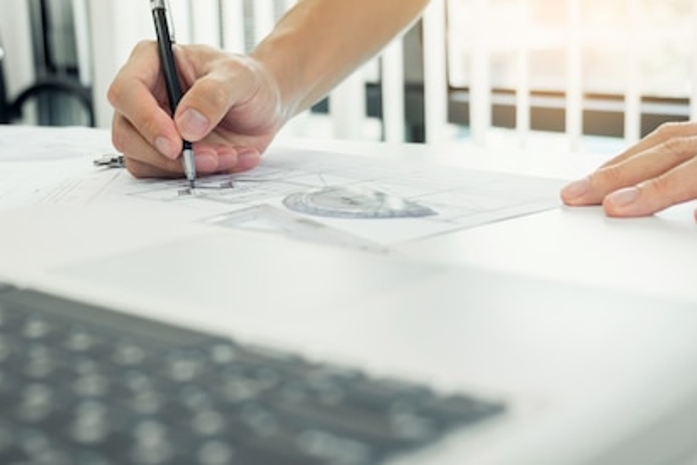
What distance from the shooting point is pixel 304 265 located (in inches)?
18.4

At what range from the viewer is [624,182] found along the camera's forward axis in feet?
2.33

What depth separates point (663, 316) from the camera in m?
0.37

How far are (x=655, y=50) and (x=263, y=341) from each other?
1.63 metres

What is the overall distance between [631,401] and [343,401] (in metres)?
0.08

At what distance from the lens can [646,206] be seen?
0.67 meters

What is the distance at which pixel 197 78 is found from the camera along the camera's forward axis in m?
0.94

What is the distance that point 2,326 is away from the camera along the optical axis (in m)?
0.35

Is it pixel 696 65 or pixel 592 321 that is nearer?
pixel 592 321

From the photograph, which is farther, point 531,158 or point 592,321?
point 531,158

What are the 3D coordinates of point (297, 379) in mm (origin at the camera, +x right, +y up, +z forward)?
(-14, -41, 292)

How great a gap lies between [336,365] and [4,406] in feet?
0.31

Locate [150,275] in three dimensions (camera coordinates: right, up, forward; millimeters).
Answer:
(-86, -19, 449)

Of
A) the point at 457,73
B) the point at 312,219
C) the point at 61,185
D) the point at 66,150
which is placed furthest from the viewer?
the point at 457,73

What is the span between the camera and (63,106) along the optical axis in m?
2.83

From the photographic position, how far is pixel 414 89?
85.5 inches

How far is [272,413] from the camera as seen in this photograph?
26cm

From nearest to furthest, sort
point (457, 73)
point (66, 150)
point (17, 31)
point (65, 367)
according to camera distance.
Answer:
1. point (65, 367)
2. point (66, 150)
3. point (457, 73)
4. point (17, 31)

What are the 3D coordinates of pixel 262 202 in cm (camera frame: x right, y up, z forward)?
(-6, 2, 73)

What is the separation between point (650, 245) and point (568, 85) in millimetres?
1313

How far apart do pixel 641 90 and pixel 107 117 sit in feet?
4.26

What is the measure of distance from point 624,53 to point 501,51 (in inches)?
9.5

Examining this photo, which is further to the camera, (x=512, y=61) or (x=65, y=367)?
(x=512, y=61)
